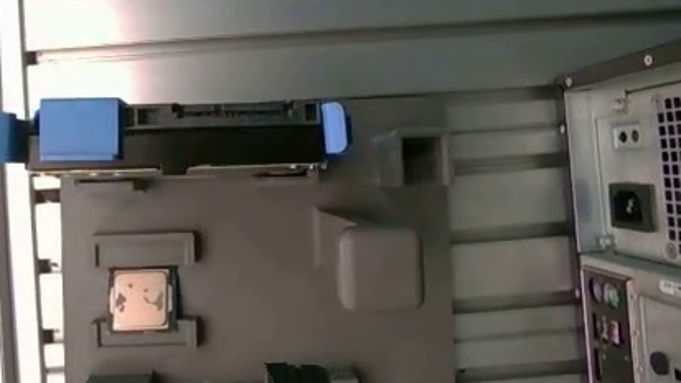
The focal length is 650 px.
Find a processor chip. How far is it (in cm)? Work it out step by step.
Pixel: (142, 293)
Opposite edges: (109, 300), (172, 300)
Span in the image = 172 - 109 = 63 px
Real span ≈ 3.4 cm
Depth = focal length · real span / span in the image = 650 · 3.4 / 63 = 35.1 cm
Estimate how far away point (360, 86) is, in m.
0.38
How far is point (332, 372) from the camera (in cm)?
35.4
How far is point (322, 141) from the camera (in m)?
0.22
